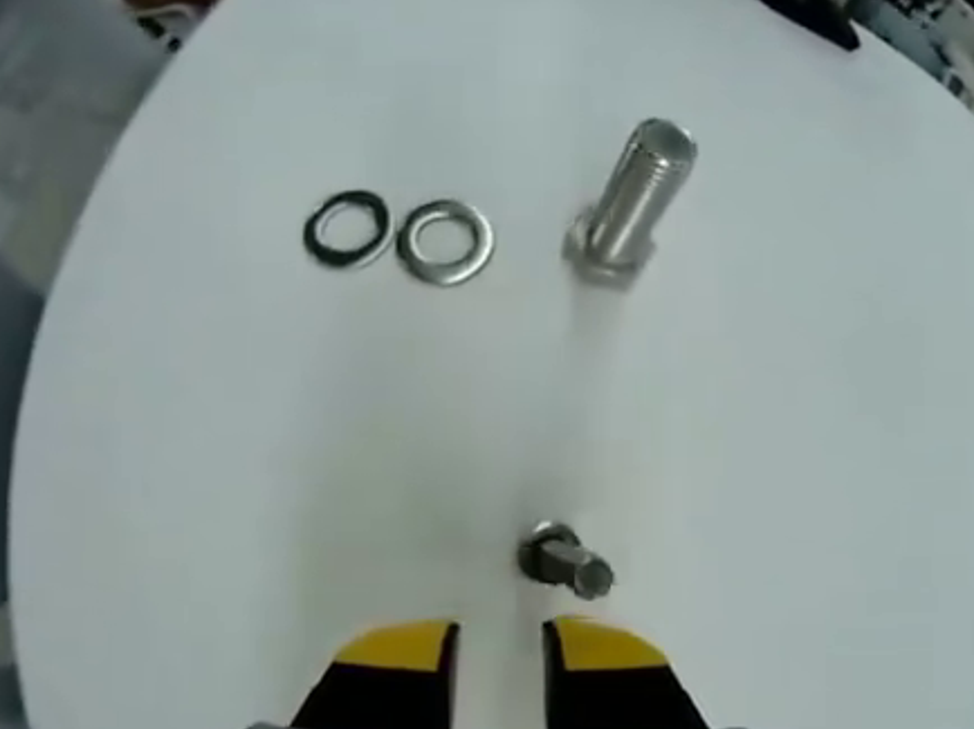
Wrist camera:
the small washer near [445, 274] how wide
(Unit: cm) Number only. 3
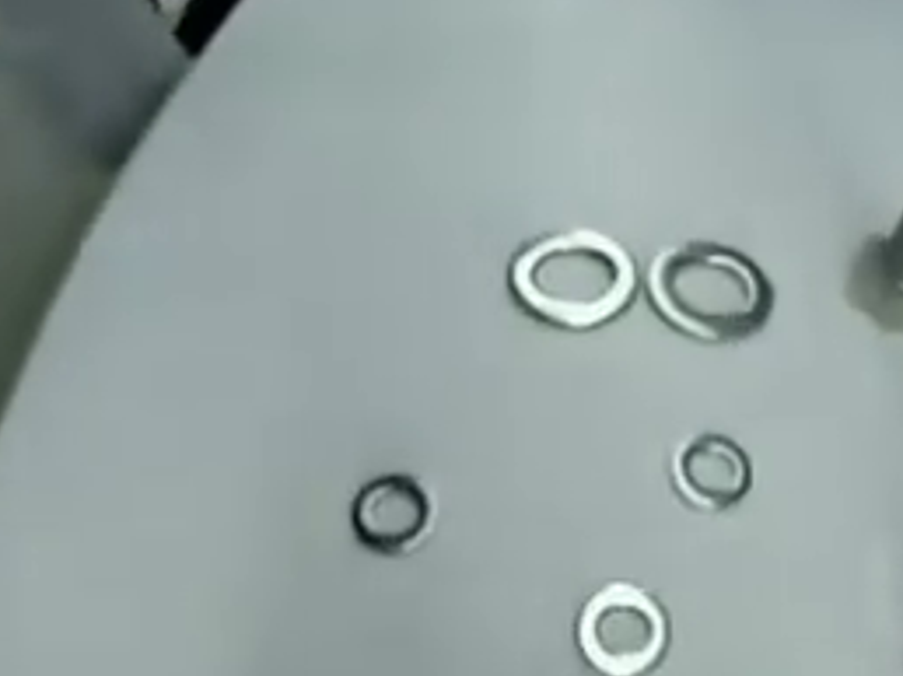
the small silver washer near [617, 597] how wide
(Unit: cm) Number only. 2
